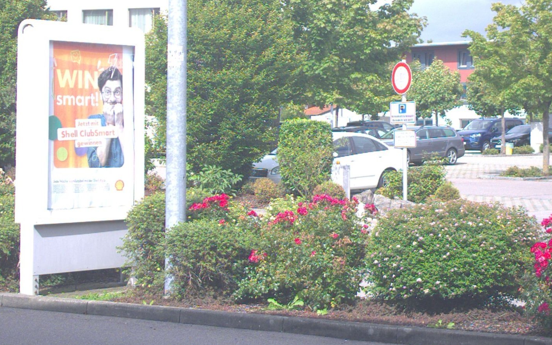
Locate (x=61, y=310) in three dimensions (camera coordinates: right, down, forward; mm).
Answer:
(-1870, 1198, 11665)

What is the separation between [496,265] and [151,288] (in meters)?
4.42

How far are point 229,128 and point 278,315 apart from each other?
1618cm

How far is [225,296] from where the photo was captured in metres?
11.7

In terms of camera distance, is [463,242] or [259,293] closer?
[463,242]

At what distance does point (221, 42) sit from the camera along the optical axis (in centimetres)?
2629

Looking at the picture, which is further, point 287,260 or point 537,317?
point 287,260

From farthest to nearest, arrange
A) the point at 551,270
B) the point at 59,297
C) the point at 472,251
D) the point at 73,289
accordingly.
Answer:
the point at 73,289 > the point at 59,297 > the point at 472,251 > the point at 551,270

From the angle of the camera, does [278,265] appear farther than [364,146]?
No

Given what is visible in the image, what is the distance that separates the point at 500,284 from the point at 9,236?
5.61 m

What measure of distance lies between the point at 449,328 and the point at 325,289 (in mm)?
1213

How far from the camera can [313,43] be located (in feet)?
98.5

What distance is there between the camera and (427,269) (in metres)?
10.2

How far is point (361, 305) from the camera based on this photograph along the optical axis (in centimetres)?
1087

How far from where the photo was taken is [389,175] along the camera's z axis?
30208 mm

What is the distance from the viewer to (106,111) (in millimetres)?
13549

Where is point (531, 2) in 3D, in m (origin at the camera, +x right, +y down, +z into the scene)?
(7.58, -5.01, 39.38)

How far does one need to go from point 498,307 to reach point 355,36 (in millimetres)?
20293

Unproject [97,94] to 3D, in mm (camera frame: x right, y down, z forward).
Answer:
(-1808, -787, 13466)

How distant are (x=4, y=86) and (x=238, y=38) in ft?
26.1

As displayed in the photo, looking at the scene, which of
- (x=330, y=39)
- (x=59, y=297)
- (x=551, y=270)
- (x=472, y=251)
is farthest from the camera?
(x=330, y=39)

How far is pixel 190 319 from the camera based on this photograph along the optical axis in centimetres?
1092

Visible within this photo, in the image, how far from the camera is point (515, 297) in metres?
10.6
